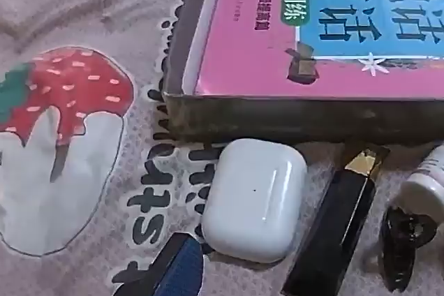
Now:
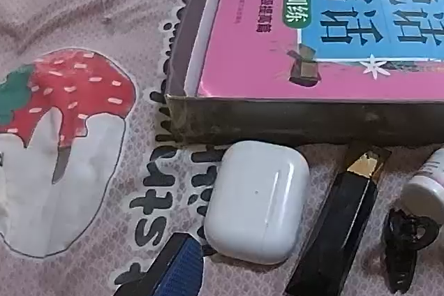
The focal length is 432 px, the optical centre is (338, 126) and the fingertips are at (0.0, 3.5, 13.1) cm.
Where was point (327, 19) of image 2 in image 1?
[326, 16]
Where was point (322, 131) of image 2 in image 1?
[320, 129]
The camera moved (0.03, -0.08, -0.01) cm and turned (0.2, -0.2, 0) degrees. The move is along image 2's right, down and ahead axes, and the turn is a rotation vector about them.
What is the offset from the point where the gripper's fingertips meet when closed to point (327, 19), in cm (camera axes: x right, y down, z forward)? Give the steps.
Match in image 1: (326, 16)
Lens distortion: small
Corrected for the turn = (326, 16) rotated by (-0.2, 0.2, 0) degrees = (328, 18)
Parallax in x = 328 − 327 = 1 px, too small to triangulate
Estimated depth ≈ 28.8 cm
Right of the camera ≈ -0.7 cm
Down from the camera ≈ -7.3 cm
From the fingertips = (right, down, depth) − fingertips = (-0.7, -7.3, 28.8) − (0.0, 3.5, 13.1) = (-0.7, -10.8, 15.7) cm
Between the fingers? no
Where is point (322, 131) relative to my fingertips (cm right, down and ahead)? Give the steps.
Match in image 1: (320, 129)
Lens distortion: small
Corrected for the turn = (320, 129) rotated by (-0.2, 0.2, 0) degrees = (322, 131)
Parallax in x = 322 − 322 = 0 px, too small to triangulate
Estimated depth ≈ 22.0 cm
Right of the camera = (x − centre x) × depth ÷ focal length = (322 − 338) × 22.0 ÷ 432 = -0.8 cm
Down from the camera = (y − centre y) × depth ÷ focal length = (131 − 126) × 22.0 ÷ 432 = 0.3 cm
From the fingertips = (right, down, depth) − fingertips = (-0.8, 0.3, 22.0) − (0.0, 3.5, 13.1) = (-0.8, -3.2, 8.9) cm
Between the fingers? no
